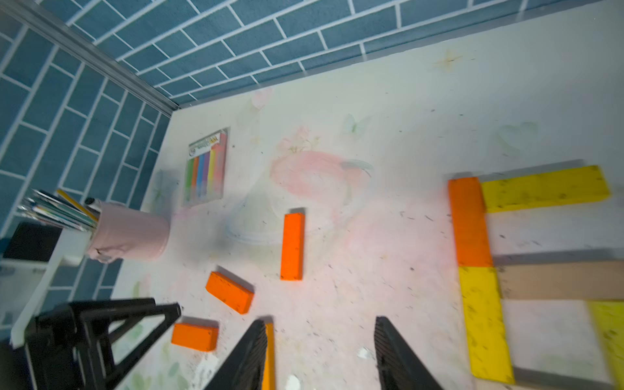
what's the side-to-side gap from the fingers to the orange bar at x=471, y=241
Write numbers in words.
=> right by sixteen centimetres
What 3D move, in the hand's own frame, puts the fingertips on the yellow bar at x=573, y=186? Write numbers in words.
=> right by twenty-four centimetres, then up by one centimetre, then forward by thirteen centimetres
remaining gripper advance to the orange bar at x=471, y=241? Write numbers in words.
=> twelve centimetres
